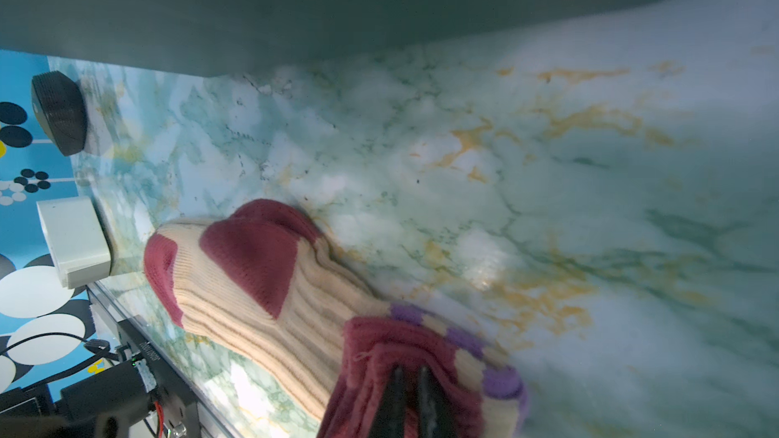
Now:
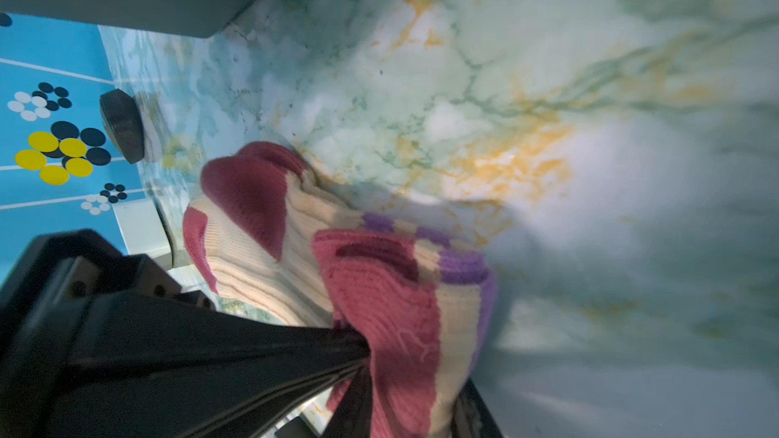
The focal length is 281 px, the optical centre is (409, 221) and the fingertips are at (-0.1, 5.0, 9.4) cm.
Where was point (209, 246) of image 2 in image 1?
[178, 278]
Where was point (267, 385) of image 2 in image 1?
out of view
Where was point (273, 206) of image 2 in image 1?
[278, 268]
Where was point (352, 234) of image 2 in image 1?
[387, 326]
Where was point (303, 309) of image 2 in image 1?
[299, 370]
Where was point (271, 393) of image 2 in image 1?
out of view
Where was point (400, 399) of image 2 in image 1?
out of view
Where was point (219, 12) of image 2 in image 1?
[234, 66]
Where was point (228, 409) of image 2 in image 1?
out of view
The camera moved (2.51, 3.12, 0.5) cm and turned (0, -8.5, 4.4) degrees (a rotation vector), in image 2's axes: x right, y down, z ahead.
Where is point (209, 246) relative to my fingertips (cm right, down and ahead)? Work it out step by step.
Same point in image 1: (178, 278)
Lens distortion: small
Corrected for the turn = (178, 278) rotated by (0, 8.5, -4.4) degrees = (245, 287)
Disparity in y = 287 - 246 = 41 px
Pixels from centre = 287 - 221 = 66 px
Depth = (focal length * move down - pixels from centre * move ahead) / disparity = (281 * 3.12 - 66 * 0.5) / 41 = (876.72 - 33) / 41 = 843.72 / 41 = 20.6 cm
Right of the camera ~ -14.9 cm
Down from the camera ~ 1.7 cm
From the fingertips = (right, down, depth) - fingertips = (-14.9, 1.7, 20.6) - (-0.1, 5.0, 9.4) = (-14.8, -3.3, 11.2) cm
Between the fingers? no
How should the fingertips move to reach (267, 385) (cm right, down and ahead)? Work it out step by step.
Same point in image 1: out of view, so can't triangulate
Estimated depth ~ 8.4 cm
Right of the camera ~ -4.3 cm
Down from the camera ~ 4.6 cm
From the fingertips = (right, down, depth) - fingertips = (-4.3, 4.6, 8.4) - (-0.1, 5.0, 9.4) = (-4.2, -0.4, -1.0) cm
Between the fingers? maybe
